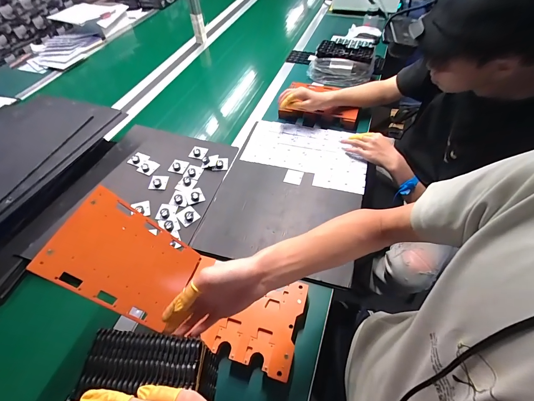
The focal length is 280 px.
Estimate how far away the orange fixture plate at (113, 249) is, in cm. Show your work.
Opposite edges: (61, 226), (178, 294)
Actual size ≈ 24.0 cm
Size in the image = √((178 − 61)² + (294 − 226)²) = 135 px
Depth = focal length × actual size ÷ size in the image = 280 × 24.0 ÷ 135 = 49.8 cm
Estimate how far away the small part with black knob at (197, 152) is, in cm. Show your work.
Opposite edges: (188, 156), (208, 149)
Actual size ≈ 6.4 cm
Size in the image = √((208 − 188)² + (156 − 149)²) = 21 px
Depth = focal length × actual size ÷ size in the image = 280 × 6.4 ÷ 21 = 85.3 cm
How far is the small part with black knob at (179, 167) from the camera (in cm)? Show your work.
Opposite edges: (167, 170), (188, 162)
Actual size ≈ 6.5 cm
Size in the image = √((188 − 167)² + (170 − 162)²) = 22 px
Depth = focal length × actual size ÷ size in the image = 280 × 6.5 ÷ 22 = 82.7 cm
